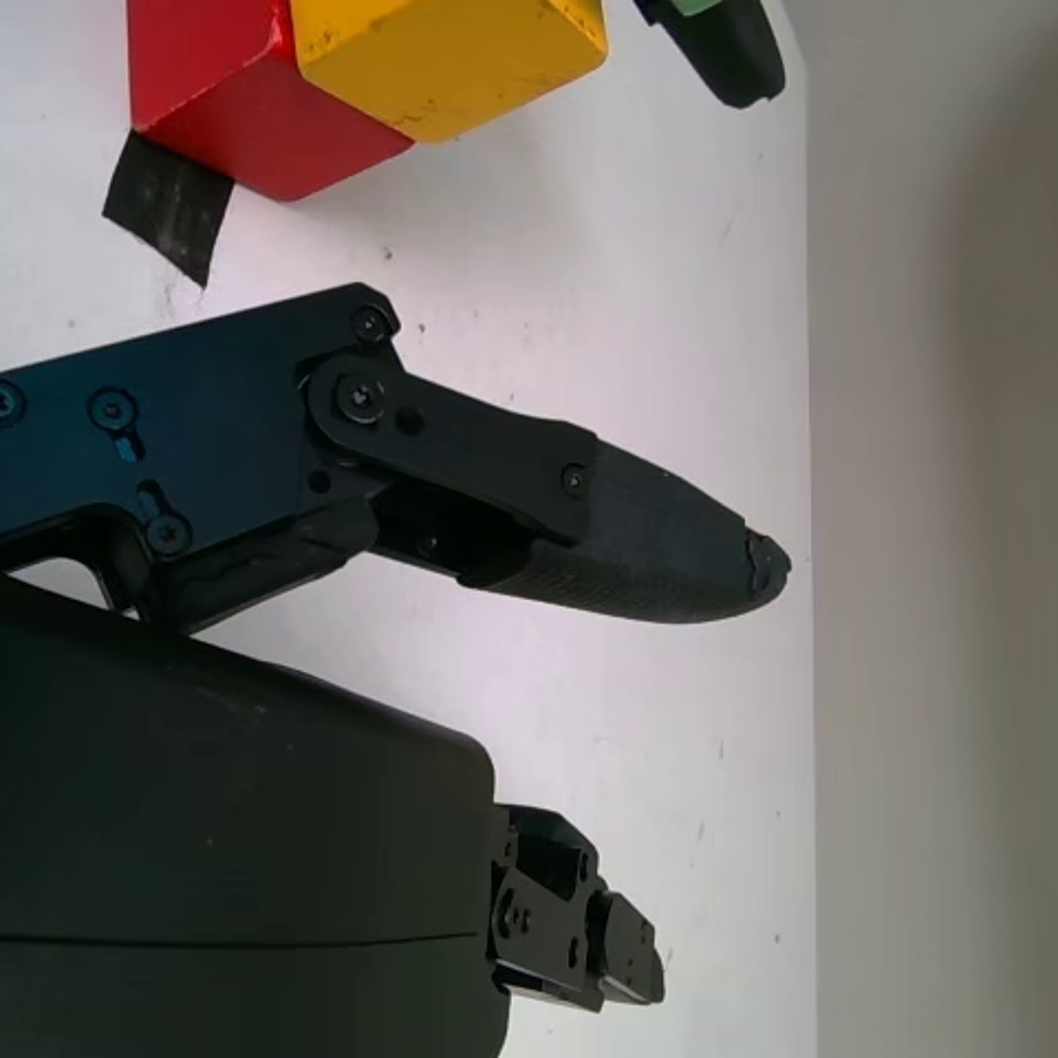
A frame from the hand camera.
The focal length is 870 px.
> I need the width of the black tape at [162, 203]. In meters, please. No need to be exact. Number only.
0.03
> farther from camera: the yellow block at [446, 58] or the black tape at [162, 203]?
black tape
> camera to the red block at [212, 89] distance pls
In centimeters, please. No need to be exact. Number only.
18
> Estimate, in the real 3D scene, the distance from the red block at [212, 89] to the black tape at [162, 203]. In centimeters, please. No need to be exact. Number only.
3
